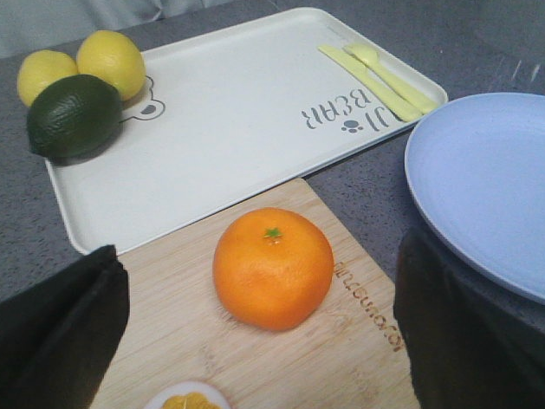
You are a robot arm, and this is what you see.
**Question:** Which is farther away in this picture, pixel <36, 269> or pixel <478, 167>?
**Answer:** Pixel <478, 167>.

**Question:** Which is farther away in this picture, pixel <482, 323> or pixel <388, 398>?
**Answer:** Pixel <388, 398>.

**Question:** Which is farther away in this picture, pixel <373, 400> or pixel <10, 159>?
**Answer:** Pixel <10, 159>.

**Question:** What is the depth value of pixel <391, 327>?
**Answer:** 27.1cm.

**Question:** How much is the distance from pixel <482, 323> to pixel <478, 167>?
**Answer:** 33.4cm.

